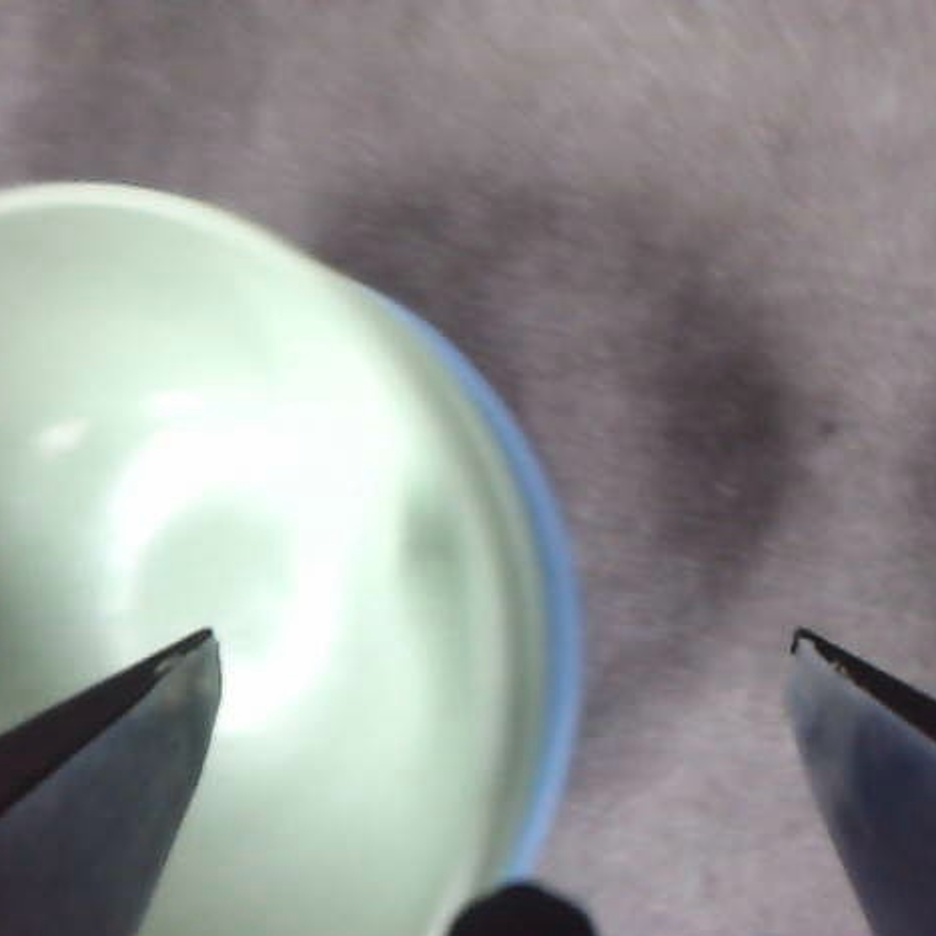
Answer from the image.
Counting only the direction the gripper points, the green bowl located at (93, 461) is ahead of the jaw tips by 60mm.
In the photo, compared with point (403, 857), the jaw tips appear higher.
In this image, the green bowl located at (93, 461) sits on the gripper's left.
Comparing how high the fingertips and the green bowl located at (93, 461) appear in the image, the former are lower.
